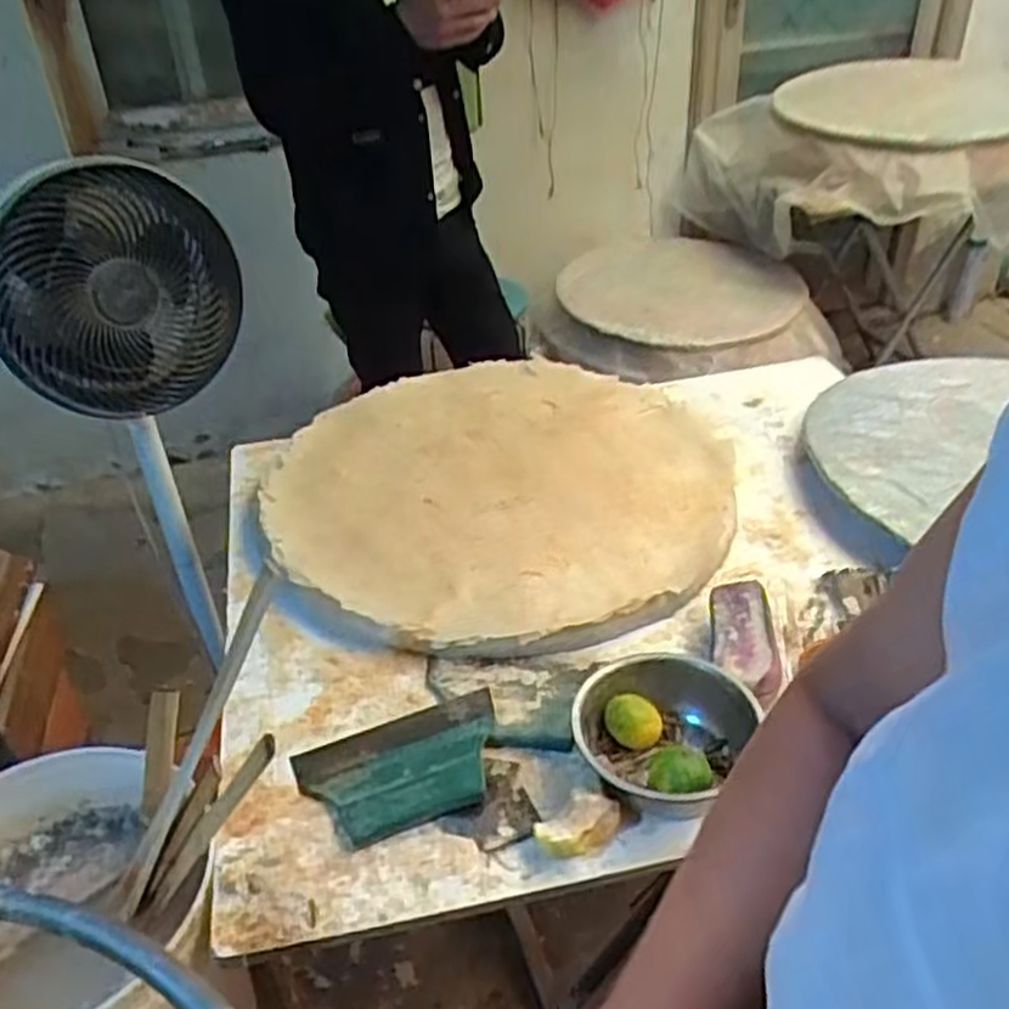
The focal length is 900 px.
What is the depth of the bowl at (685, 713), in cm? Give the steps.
Edges: (584, 681), (731, 768)
Actual size ≈ 15.6 cm
Apparent size = sqrt((731 - 584)^2 + (768 - 681)^2) = 171 px
Distance = focal length * actual size / apparent size = 900 * 15.6 / 171 = 82.1 cm
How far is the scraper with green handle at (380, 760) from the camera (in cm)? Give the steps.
Edges: (299, 792), (495, 721)
Actual size ≈ 19.1 cm
Apparent size = sqrt((495 - 299)^2 + (792 - 721)^2) = 208 px
Distance = focal length * actual size / apparent size = 900 * 19.1 / 208 = 82.6 cm
